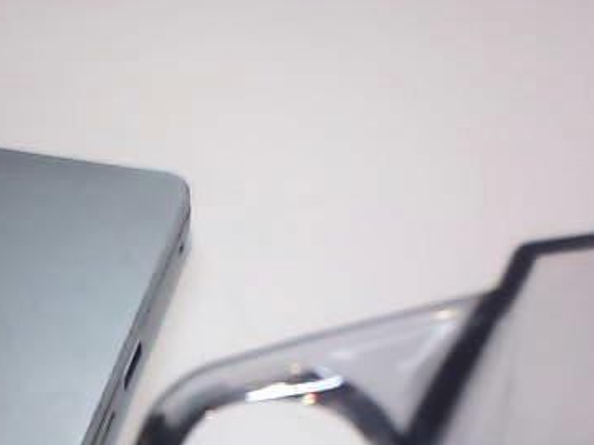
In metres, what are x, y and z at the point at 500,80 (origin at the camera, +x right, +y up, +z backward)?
(0.081, 0.057, -0.317)

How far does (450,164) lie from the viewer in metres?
0.270

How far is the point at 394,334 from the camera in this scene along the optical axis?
8.11 inches

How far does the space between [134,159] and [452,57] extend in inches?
5.80

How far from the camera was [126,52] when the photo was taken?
0.318 metres

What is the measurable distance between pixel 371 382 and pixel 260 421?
1.20 inches

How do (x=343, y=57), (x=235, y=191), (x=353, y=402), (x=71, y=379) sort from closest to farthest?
(x=71, y=379)
(x=353, y=402)
(x=235, y=191)
(x=343, y=57)

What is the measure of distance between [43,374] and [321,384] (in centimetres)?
6.9

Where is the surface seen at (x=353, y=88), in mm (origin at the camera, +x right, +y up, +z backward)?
(22, 53, -305)

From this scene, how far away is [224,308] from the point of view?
0.209m

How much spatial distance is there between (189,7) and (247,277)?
7.07 inches

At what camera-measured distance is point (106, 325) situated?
0.571 ft

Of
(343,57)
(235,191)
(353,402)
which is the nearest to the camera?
(353,402)

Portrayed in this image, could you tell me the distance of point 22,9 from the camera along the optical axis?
0.342 meters

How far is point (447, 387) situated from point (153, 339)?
0.076 meters

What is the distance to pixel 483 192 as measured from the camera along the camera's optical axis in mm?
259

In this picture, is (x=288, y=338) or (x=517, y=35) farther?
(x=517, y=35)

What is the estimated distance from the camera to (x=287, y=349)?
19.9 centimetres

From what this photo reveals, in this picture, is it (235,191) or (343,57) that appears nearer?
(235,191)

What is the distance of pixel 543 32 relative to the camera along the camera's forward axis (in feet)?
1.153

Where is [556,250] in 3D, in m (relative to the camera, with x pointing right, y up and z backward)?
(0.079, -0.009, -0.239)

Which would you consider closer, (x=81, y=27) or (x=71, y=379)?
(x=71, y=379)

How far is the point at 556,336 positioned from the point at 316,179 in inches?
3.64
